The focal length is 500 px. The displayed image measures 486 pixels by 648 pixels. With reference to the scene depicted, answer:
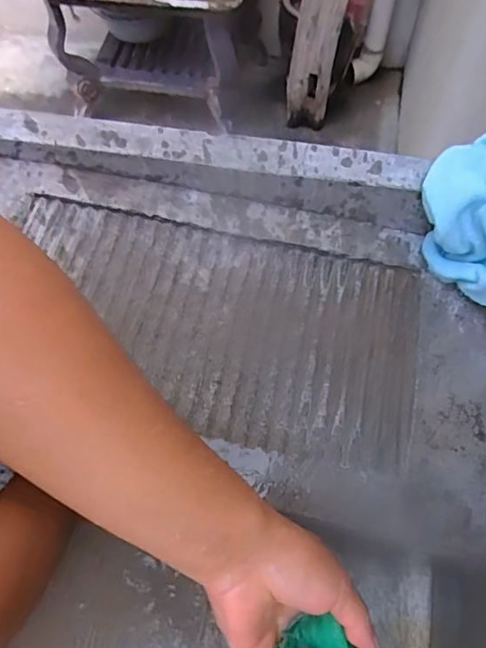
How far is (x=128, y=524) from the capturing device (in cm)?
25.2

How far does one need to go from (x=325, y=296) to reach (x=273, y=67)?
1.65m

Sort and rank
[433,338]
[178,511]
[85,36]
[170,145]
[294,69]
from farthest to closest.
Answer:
[85,36] → [294,69] → [170,145] → [433,338] → [178,511]

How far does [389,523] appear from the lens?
1.092ft

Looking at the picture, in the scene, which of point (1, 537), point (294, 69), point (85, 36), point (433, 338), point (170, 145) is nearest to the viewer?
point (1, 537)

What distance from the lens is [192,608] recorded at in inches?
17.02

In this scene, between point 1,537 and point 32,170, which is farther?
point 32,170

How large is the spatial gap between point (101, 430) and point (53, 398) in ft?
0.09

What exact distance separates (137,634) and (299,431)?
249 mm

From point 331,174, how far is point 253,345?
15.5 centimetres

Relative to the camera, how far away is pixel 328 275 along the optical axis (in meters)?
0.44

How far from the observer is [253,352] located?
0.40 m

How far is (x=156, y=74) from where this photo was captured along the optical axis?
5.459ft

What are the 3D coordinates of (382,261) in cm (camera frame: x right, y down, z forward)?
(12.3, -5.2, 43.7)

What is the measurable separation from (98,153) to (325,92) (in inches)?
55.76

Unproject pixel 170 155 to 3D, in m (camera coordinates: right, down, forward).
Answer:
(-0.060, -0.140, 0.445)

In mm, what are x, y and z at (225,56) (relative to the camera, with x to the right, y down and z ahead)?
(-46, -738, 1489)

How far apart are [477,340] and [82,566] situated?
40.3 centimetres

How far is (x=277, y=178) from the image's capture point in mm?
433

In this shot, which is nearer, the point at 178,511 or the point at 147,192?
the point at 178,511

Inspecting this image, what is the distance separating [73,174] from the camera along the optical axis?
0.47 meters

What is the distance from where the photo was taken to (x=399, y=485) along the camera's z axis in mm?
345

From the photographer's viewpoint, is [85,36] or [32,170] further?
[85,36]
